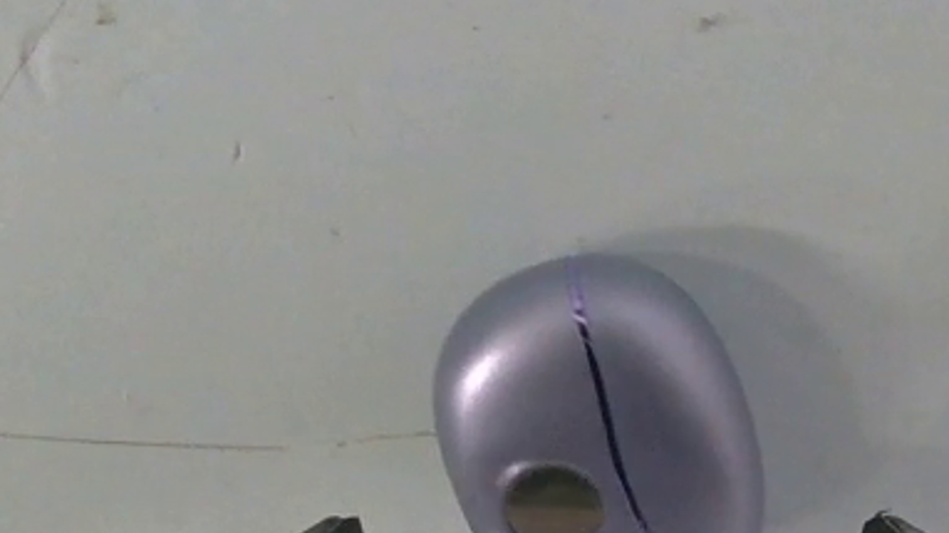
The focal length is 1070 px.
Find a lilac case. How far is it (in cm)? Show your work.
Pixel: (586, 373)
Opposite edges: (460, 498), (744, 395)
Size in the image = sqrt((744 - 460)^2 + (498 - 395)^2) = 302 px
Physical size: about 4.7 cm
Depth = focal length * physical size / size in the image = 1070 * 4.7 / 302 = 16.7 cm
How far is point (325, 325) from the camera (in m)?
0.18
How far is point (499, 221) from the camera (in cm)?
17.1
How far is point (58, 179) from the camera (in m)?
0.17
